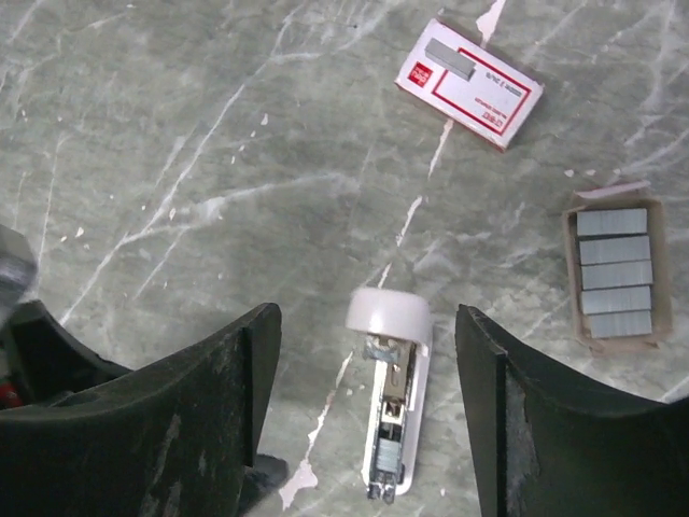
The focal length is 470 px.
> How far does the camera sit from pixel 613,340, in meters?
Roughly 0.241 meters from the viewpoint.
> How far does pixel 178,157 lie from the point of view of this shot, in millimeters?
Maybe 293 millimeters.
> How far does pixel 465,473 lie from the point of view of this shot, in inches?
Somewhere near 10.7 inches.
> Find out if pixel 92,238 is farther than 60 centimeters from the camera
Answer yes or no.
No
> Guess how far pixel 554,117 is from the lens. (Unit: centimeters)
Estimated at 23.8 centimeters.
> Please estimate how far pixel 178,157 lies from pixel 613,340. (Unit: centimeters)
27.3 centimeters or so.
